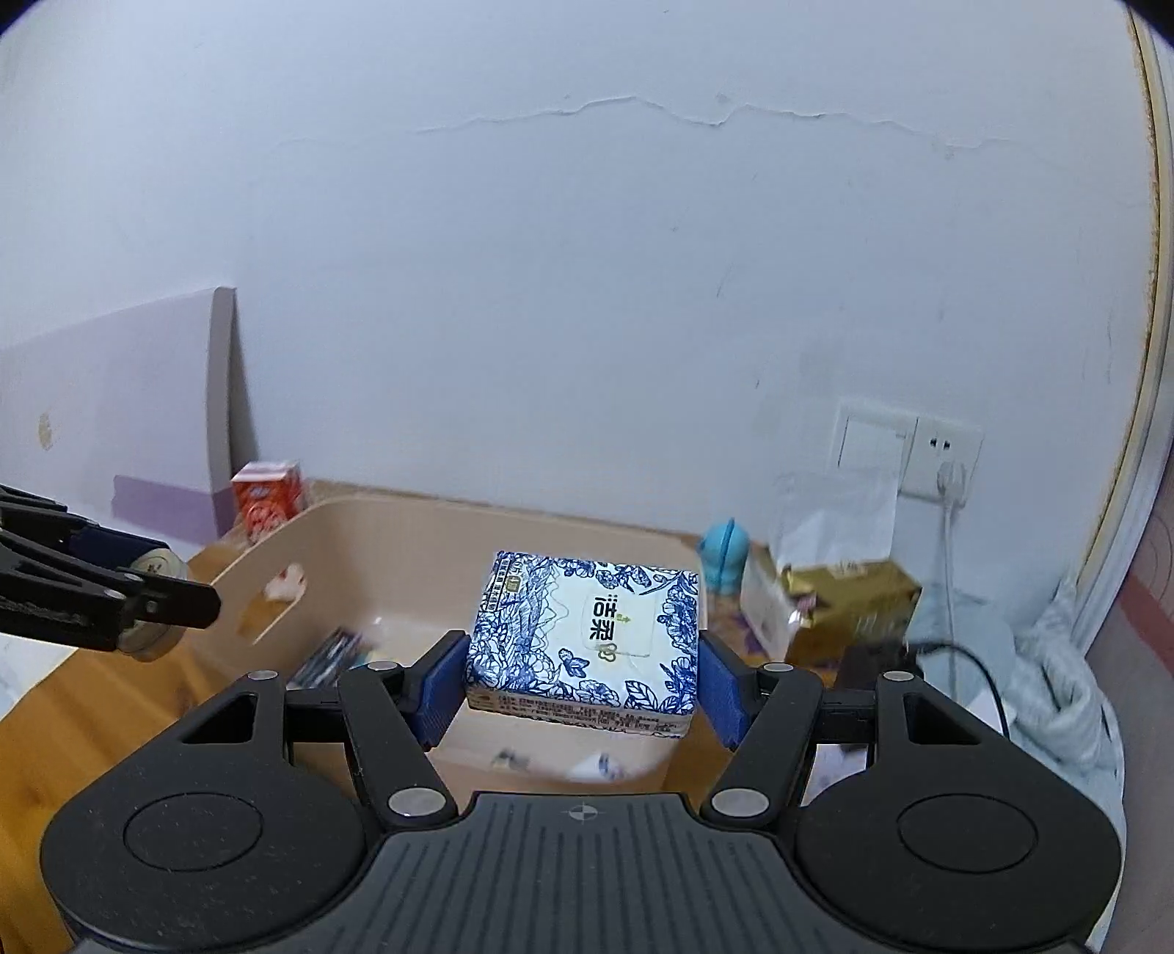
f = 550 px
Q: A curtain drawn sideways across the camera's view hides the wall socket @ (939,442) sooner than the blue-and-white tissue pack. Was it drawn from the right or left?
A: right
Q: Suppose a toss meant for the blue-and-white tissue pack hit the wall socket instead. Did it go wide to the left or right of the target, as seen by the camera?
A: right
Q: Consider two claims. First: the blue-and-white tissue pack is farther from the lens than the wall socket. Second: the wall socket is farther from the lens than the blue-and-white tissue pack. Which one is correct, the first claim or the second claim?
A: the second claim
Q: Suppose the lens is sharp at the distance of the wall socket. Is the blue-and-white tissue pack blurry from being behind the focus or in front of the focus?
A: in front of the focus
